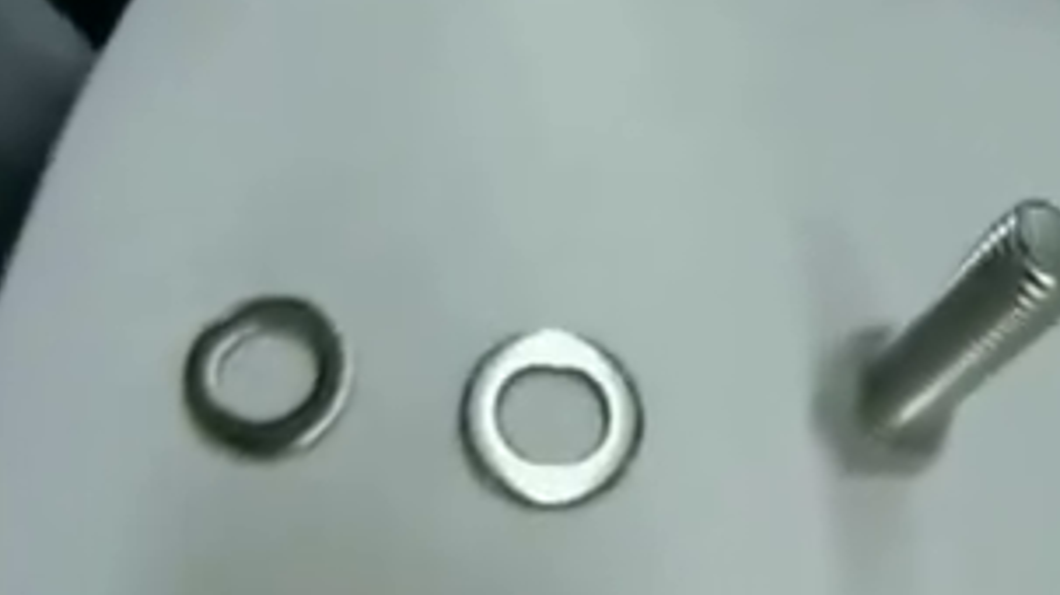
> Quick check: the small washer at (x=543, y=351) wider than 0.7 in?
Yes
